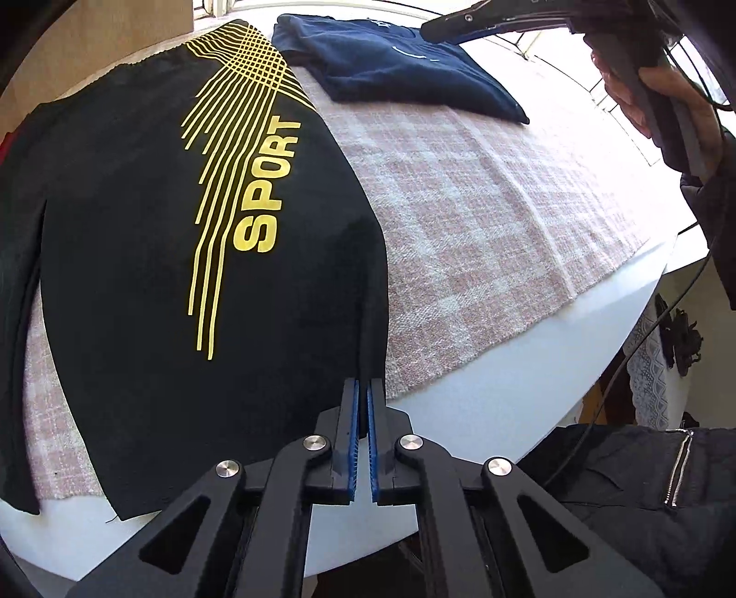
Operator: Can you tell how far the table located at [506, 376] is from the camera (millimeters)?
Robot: 153 millimetres
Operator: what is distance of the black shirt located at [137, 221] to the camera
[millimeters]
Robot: 115 millimetres
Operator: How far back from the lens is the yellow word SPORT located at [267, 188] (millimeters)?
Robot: 139 millimetres
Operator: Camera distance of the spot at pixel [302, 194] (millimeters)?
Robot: 143 millimetres
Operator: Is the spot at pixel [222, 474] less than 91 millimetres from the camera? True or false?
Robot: true
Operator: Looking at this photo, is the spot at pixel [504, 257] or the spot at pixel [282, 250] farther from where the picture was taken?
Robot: the spot at pixel [504, 257]
